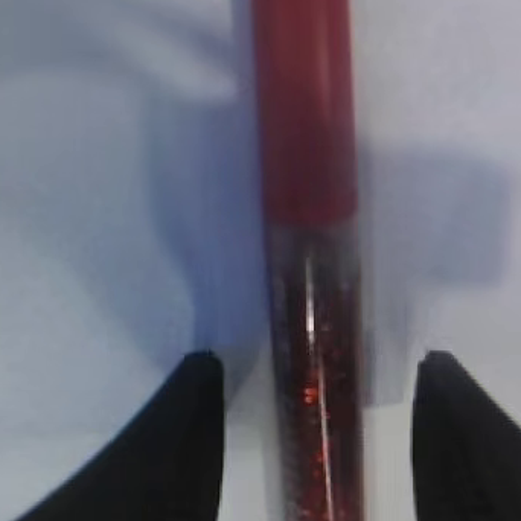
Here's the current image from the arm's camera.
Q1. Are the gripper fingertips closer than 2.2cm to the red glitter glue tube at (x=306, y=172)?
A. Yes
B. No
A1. B

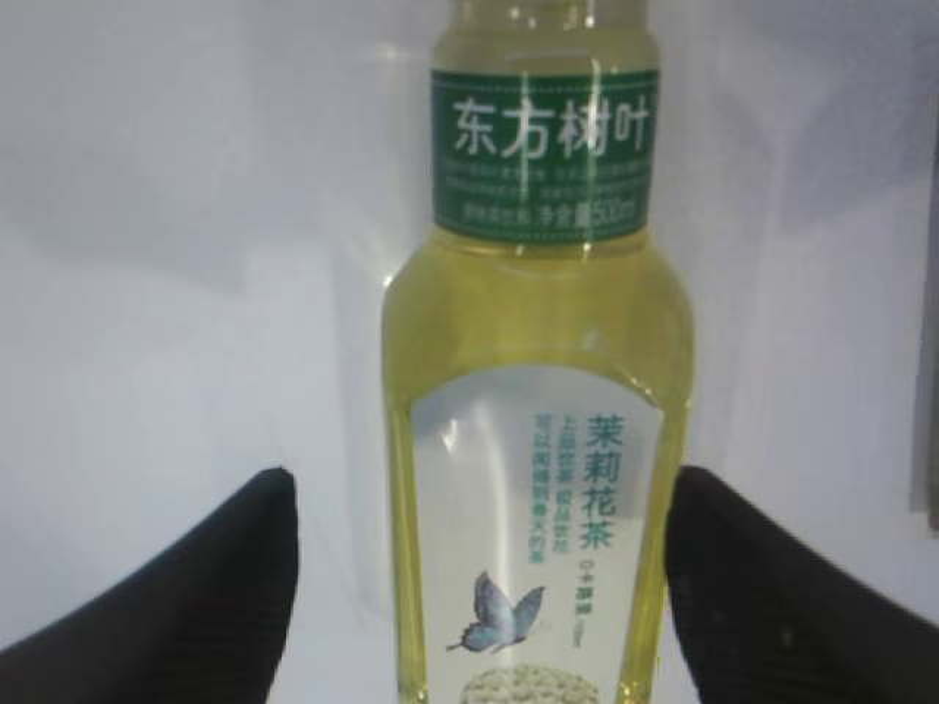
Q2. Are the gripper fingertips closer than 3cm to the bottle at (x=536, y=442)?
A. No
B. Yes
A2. B

